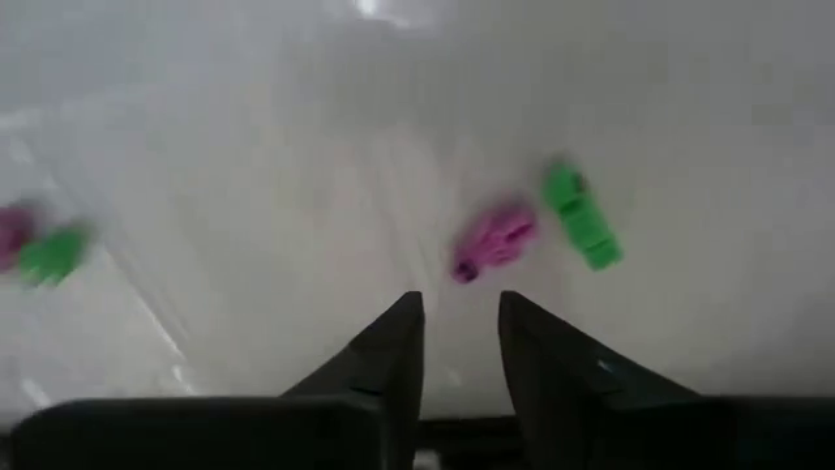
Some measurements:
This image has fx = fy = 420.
For my lab report, what is the width of the green trinket at pixel (582, 214)? No need to be exact. Answer in a sentence.
Answer:
The green trinket at pixel (582, 214) has a width of 11 mm.
Sanity check: how long is the pink trinket at pixel (493, 240) really? No need to be exact. Answer in a sentence.
Answer:
The longest side of the pink trinket at pixel (493, 240) is approximately 28 mm.
How far is the pink trinket at pixel (493, 240) from the green trinket at pixel (582, 214)? No need to be exact. Answer in a sentence.
Answer:
distance from the pink trinket at pixel (493, 240) to the green trinket at pixel (582, 214) is roughly 27 mm
